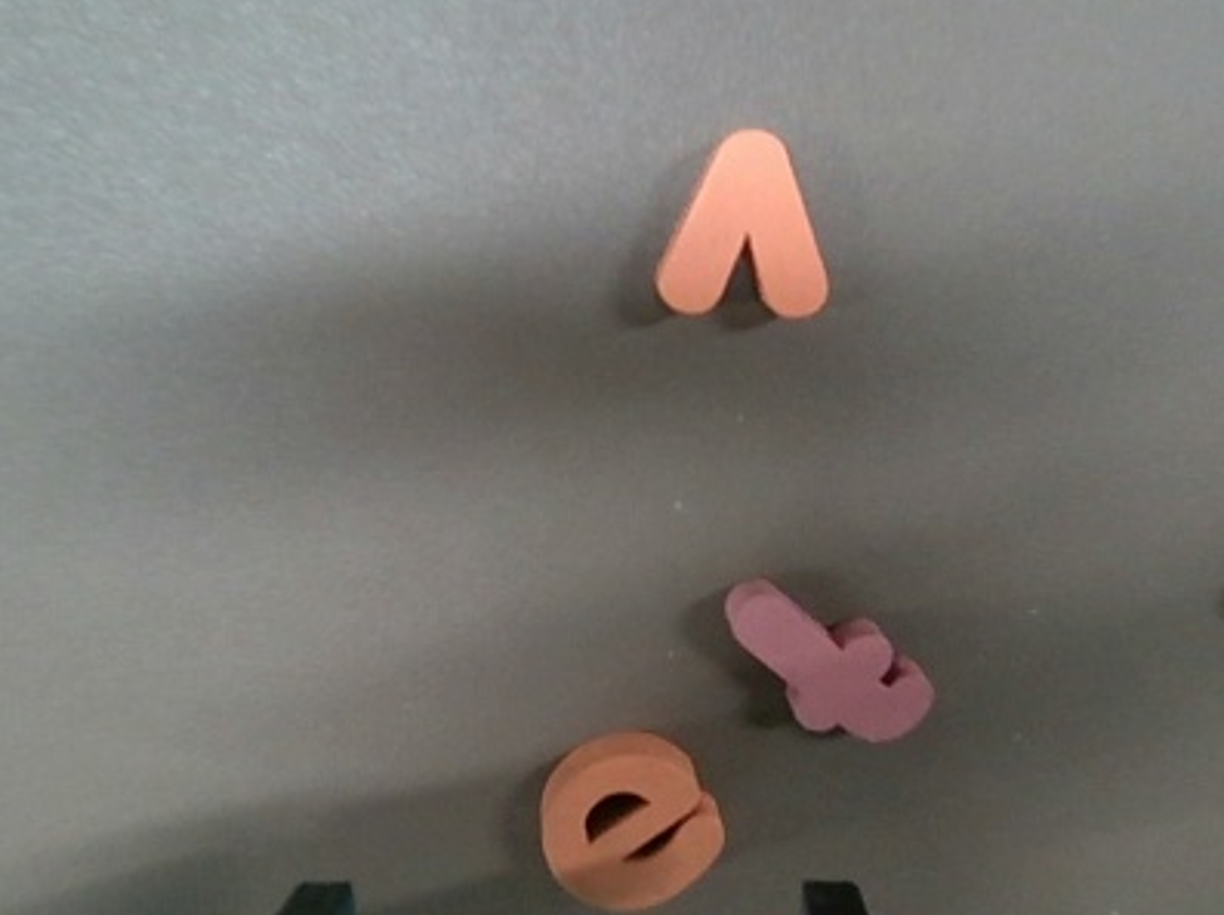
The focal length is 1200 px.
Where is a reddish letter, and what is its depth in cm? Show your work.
Location: (827, 660)
Opposite edges: (740, 585), (903, 735)
Size in the image = sqrt((903 - 740)^2 + (735 - 585)^2) = 222 px
Actual size: about 3.4 cm
Depth = focal length * actual size / size in the image = 1200 * 3.4 / 222 = 18.4 cm
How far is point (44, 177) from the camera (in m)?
0.152
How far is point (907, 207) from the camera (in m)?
0.168
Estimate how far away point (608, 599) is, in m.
0.175
